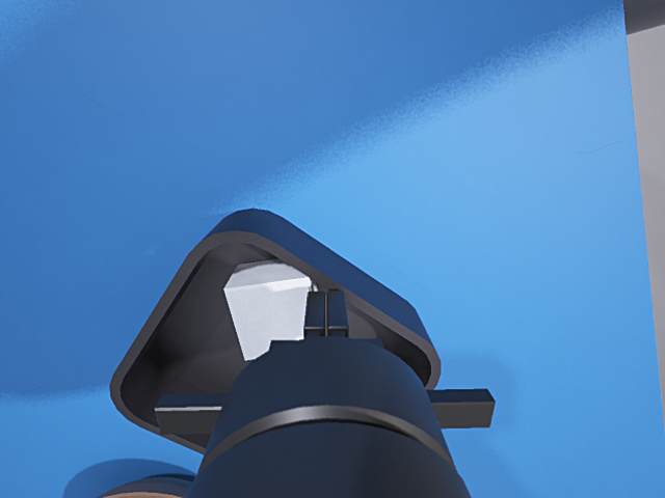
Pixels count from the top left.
The depth of the point at (567, 151) is 0.161 meters.
The vector from the block at (267, 304) to the point at (11, 454) has a length of 0.236 meters.
From the lens, the block at (267, 304) is about 0.151 meters away.
Of the two, the point at (11, 454) and the point at (78, 344), the one nearest the camera is the point at (78, 344).
From the viewpoint of this photo, the point at (294, 300) is 0.150 meters away.
The point at (458, 302) appears at a camera distance of 0.191 meters.
Measured point to point, the point at (78, 344) and the point at (260, 6) are 0.207 meters apart.
